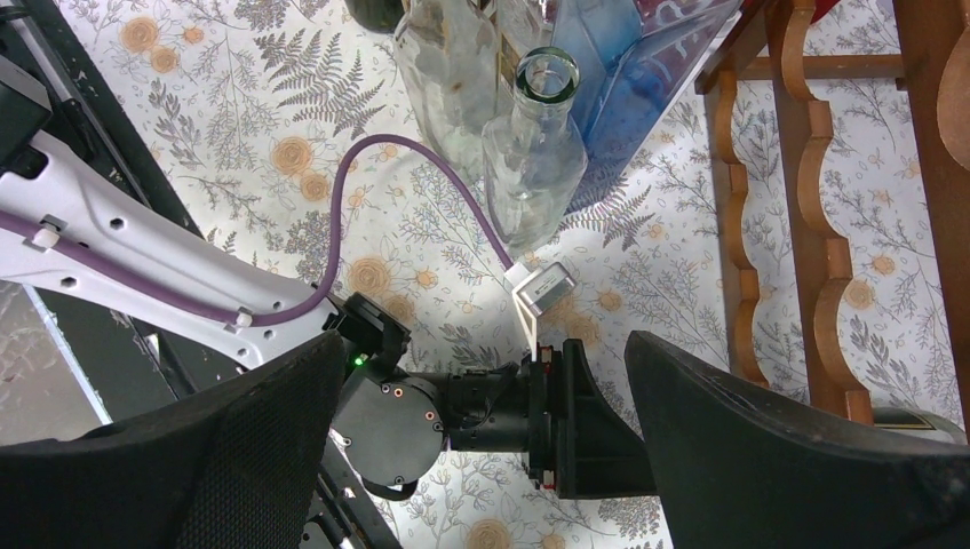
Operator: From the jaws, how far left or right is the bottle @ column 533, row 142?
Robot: 2.3 cm right.
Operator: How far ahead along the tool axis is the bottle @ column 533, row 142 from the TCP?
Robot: Around 13.3 cm.
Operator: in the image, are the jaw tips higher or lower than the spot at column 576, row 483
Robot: Higher.
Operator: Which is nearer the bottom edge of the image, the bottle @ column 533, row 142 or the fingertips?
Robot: The fingertips.
